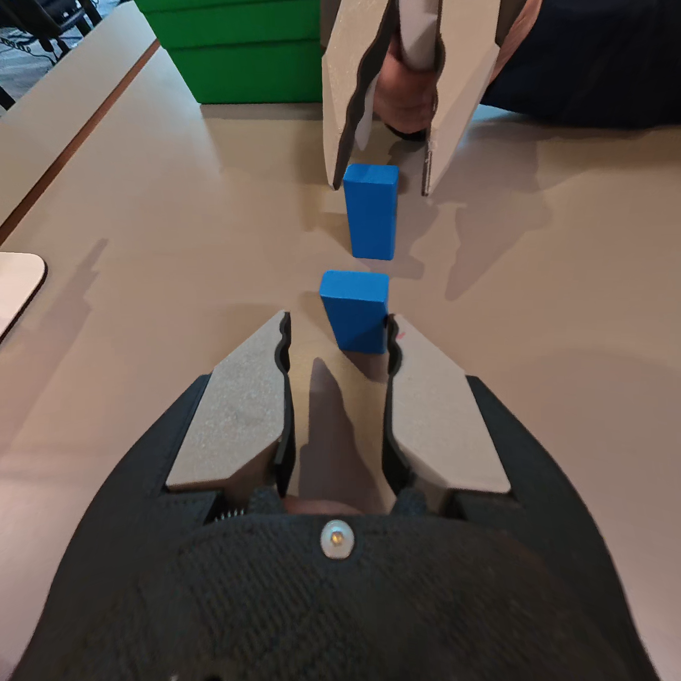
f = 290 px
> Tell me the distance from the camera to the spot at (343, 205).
About 235mm
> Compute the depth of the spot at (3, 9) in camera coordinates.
About 1649mm
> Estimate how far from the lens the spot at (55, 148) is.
About 336mm
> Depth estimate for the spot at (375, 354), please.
About 176mm
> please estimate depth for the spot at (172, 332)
About 203mm
